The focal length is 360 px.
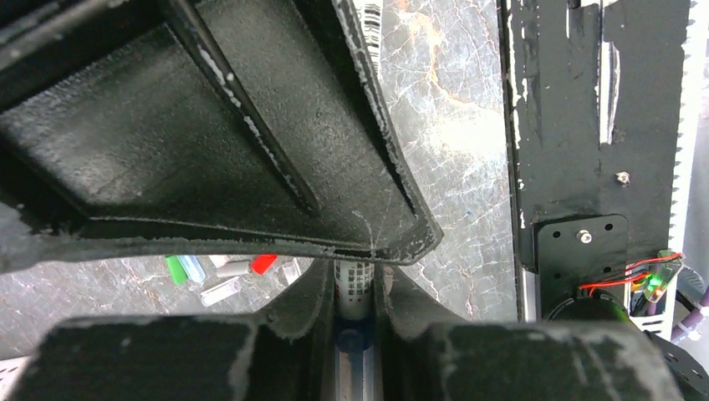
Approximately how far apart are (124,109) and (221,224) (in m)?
0.027

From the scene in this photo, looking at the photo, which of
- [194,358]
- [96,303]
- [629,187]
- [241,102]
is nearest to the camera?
[194,358]

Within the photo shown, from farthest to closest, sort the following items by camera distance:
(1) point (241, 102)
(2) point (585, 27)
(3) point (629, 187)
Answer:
1. (3) point (629, 187)
2. (2) point (585, 27)
3. (1) point (241, 102)

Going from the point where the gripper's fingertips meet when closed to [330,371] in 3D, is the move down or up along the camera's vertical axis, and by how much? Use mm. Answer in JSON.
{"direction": "down", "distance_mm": 22}

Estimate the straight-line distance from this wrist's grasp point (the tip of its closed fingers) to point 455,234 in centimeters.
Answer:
18.1

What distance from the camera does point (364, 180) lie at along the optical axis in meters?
0.086

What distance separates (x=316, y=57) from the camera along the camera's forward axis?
7.2 cm

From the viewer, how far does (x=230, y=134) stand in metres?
0.069

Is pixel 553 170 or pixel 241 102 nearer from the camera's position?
pixel 241 102

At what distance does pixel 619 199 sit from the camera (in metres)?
0.284

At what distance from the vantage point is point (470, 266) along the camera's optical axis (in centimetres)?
31.9

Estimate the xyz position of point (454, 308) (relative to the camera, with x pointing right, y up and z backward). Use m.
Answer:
(0.088, -0.100, -0.336)

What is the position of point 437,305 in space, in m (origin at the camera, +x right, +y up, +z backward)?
(0.018, -0.024, -0.082)

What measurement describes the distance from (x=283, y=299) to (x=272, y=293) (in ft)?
0.903

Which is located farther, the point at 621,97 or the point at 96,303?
the point at 96,303

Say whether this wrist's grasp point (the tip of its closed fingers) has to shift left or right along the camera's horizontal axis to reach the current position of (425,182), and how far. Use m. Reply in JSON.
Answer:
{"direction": "right", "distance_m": 0.055}

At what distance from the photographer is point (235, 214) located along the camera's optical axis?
75mm

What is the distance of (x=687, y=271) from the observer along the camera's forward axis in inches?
11.92

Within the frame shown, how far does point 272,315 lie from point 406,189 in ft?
0.139

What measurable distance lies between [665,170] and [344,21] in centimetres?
31.7

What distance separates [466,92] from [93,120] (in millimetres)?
252

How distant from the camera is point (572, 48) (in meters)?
0.253

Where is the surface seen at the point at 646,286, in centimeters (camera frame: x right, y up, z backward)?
(24.6, -7.3, -30.7)

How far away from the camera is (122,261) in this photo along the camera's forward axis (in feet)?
1.133

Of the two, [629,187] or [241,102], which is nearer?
[241,102]

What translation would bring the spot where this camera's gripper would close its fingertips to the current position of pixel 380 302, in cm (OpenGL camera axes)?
(0.7, -0.5, 6.4)

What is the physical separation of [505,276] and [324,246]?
27.8cm
